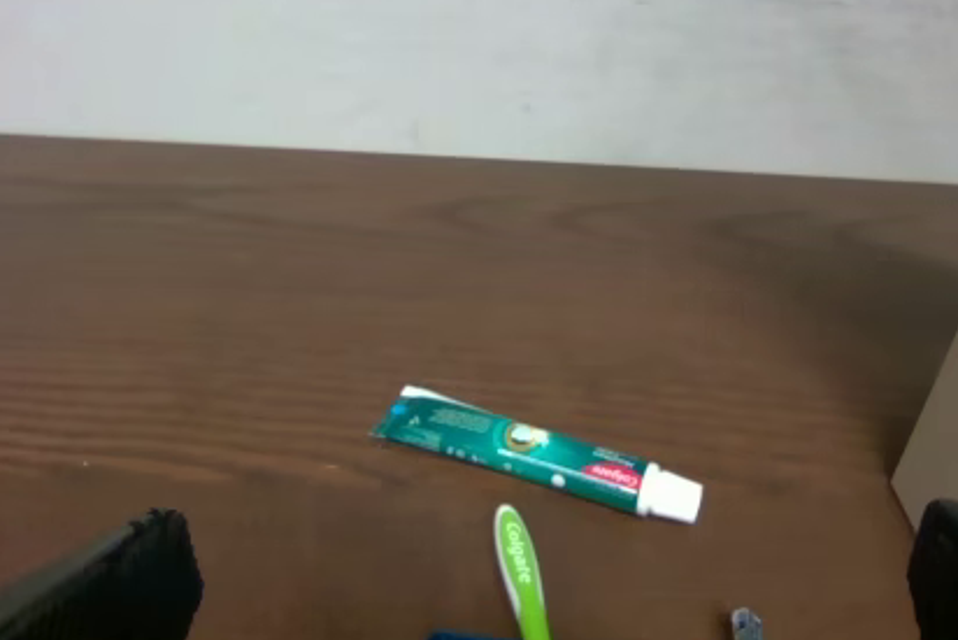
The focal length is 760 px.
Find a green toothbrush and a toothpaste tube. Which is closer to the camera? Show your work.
Green toothbrush: pixel (512, 534), depth ≈ 28.0 cm
Toothpaste tube: pixel (433, 424), depth ≈ 33.4 cm
Compare the depths: 28.0 < 33.4
Answer: green toothbrush
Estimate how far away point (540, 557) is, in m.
0.293
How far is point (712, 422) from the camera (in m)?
0.367
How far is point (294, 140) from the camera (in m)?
0.604
